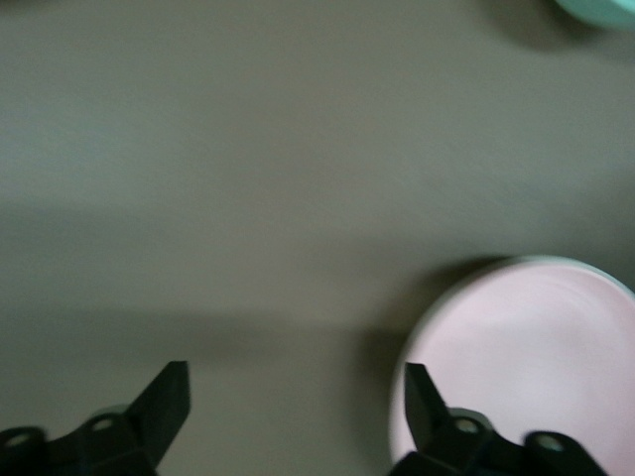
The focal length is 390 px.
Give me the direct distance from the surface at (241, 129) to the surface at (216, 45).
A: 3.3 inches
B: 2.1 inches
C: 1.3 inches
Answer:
B: 2.1 inches
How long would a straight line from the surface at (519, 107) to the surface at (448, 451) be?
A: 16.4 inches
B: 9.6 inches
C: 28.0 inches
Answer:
B: 9.6 inches
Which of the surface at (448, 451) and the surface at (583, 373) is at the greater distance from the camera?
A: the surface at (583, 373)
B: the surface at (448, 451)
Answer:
A: the surface at (583, 373)
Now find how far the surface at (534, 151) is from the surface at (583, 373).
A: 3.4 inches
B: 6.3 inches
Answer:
B: 6.3 inches
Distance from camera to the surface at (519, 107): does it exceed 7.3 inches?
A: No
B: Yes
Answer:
B: Yes
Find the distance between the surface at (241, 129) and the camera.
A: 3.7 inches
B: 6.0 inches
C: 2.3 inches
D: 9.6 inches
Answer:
D: 9.6 inches
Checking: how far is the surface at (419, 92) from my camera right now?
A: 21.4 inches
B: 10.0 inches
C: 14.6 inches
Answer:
B: 10.0 inches
